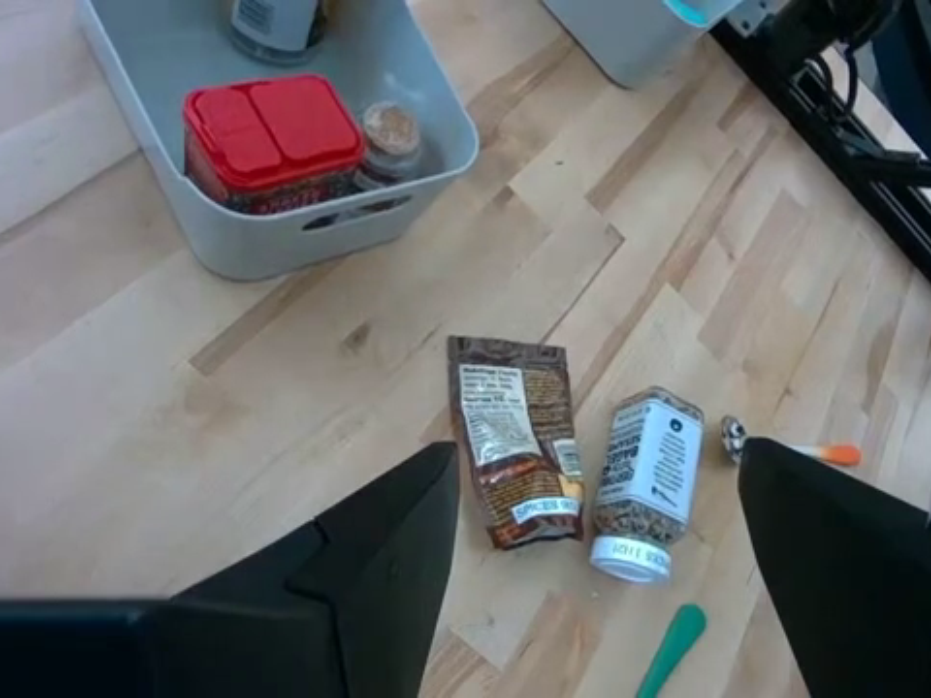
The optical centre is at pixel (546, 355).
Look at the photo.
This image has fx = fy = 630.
Q: Give three numbers, x, y, z, in inches: the position of the brown snack packet relative to the camera, with axes x right, y down, z forward.
A: (-0.8, 1.8, 13.9)
Q: Please provide the camera-relative position of the white-labelled spice jar as an (x, y, z) triple in inches, using the convention x right, y down, z forward.
A: (2.2, 2.8, 13.8)
